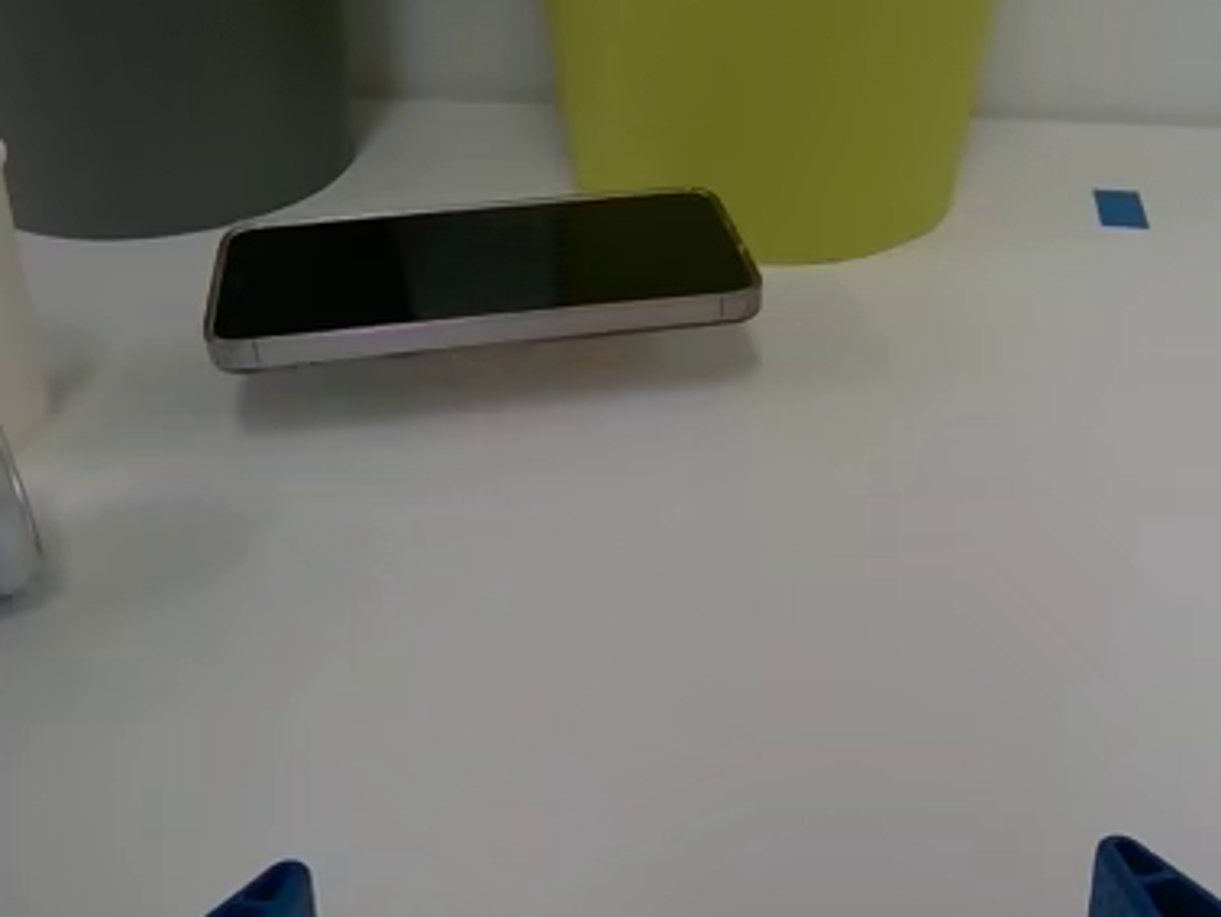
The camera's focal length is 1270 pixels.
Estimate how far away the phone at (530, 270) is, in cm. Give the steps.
Physical size ≈ 16.0 cm
Edge pixels: (210, 304), (740, 248)
Size in pixels = √((740 - 210)² + (304 - 248)²) = 533 px
Depth = focal length · physical size / size in pixels = 1270 · 16.0 / 533 = 38.1 cm
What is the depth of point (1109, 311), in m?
0.445
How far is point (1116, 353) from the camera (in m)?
0.422
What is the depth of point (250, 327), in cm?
35.7
